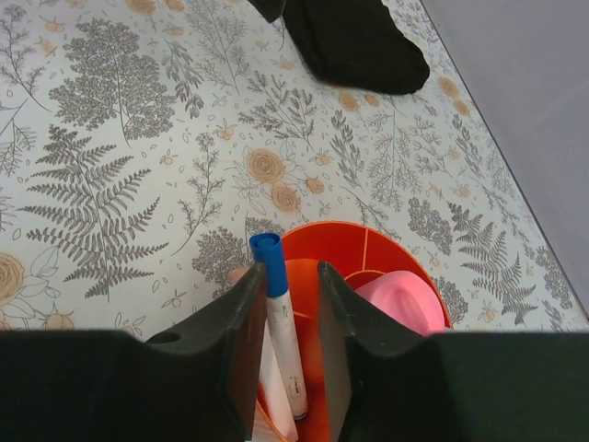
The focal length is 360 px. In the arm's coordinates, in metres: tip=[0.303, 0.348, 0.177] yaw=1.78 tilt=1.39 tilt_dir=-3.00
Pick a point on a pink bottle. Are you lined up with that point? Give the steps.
Pink bottle: pixel (399, 294)
Going straight down, the gripper lands at: (220, 342)
Offset right in the image ≈ 0.054 m
Offset up in the image ≈ -0.002 m
Image right, in the arm's axes = (cos(yaw), sin(yaw)) = (cos(1.78), sin(1.78)) = (-0.208, 0.978)
Image up, in the arm's axes = (-sin(yaw), cos(yaw)) = (-0.978, -0.208)
Move = offset right × image right + offset up × image up = 0.054 × (-0.208, 0.978) + (-0.002) × (-0.978, -0.208) = (-0.009, 0.053) m
New position = tip + move = (0.303, 0.348) + (-0.009, 0.053) = (0.294, 0.401) m
Distance to move = √((-0.009)² + 0.053²) = 0.054 m
Lined up (within 0.02 m)? 0.054 ≥ 0.02, so no
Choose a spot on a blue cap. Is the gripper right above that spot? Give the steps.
Blue cap: pixel (267, 244)
Going straight down, the gripper lands at: (220, 342)
Offset right in the image ≈ -0.005 m, ignoring height (the point only appears right of the landing spot because of the viewpoint)
Offset up in the image ≈ 0.020 m
Image right, in the arm's axes = (cos(yaw), sin(yaw)) = (cos(1.78), sin(1.78)) = (-0.208, 0.978)
Image up, in the arm's axes = (-sin(yaw), cos(yaw)) = (-0.978, -0.208)
Move = offset right × image right + offset up × image up = -0.005 × (-0.208, 0.978) + 0.020 × (-0.978, -0.208) = (-0.019, -0.009) m
New position = tip + move = (0.303, 0.348) + (-0.019, -0.009) = (0.284, 0.339) m
Distance to move = √((-0.019)² + (-0.009)²) = 0.021 m
Lined up (within 0.02 m)? 0.021 ≥ 0.02, so no
